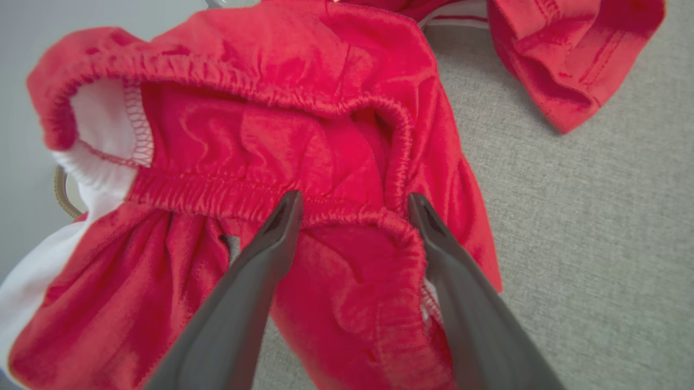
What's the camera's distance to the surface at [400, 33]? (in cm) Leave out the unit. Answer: 14.0
